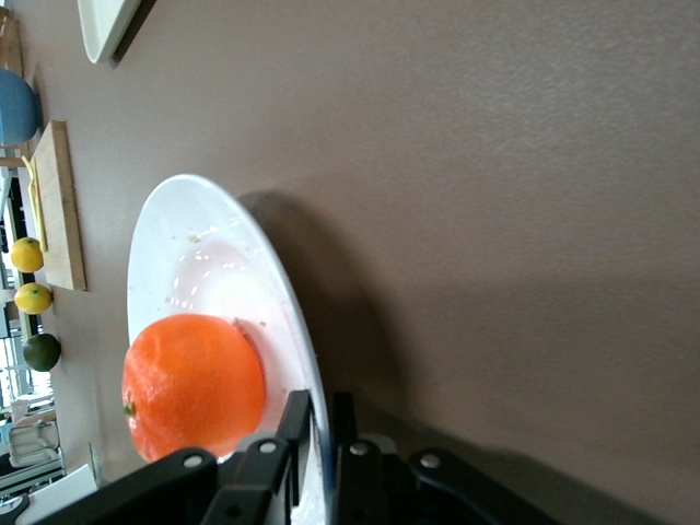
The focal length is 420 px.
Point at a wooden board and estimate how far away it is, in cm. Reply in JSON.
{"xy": [63, 270], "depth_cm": 67.0}
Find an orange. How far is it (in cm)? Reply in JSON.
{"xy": [193, 382], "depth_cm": 17.9}
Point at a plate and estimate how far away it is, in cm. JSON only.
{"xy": [202, 257], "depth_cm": 23.4}
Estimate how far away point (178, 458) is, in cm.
11.0
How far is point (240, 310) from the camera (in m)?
0.22
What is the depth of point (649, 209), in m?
0.09
